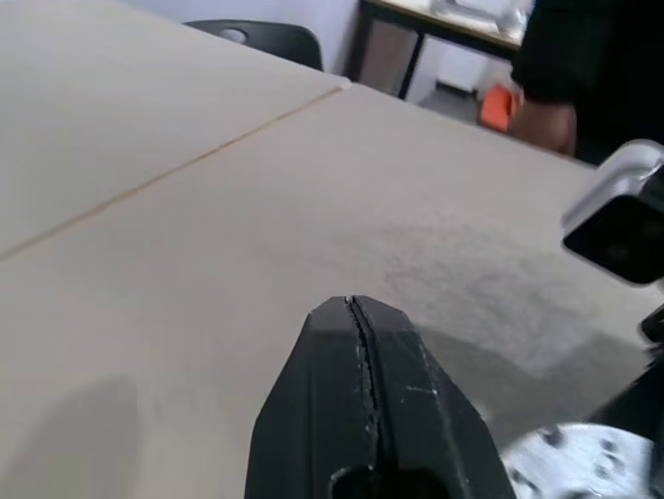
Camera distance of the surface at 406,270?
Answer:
Roughly 0.300 metres
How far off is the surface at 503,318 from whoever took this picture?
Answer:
Roughly 0.281 metres
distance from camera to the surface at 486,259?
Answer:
Roughly 0.337 metres
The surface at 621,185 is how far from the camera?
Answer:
Roughly 0.202 metres
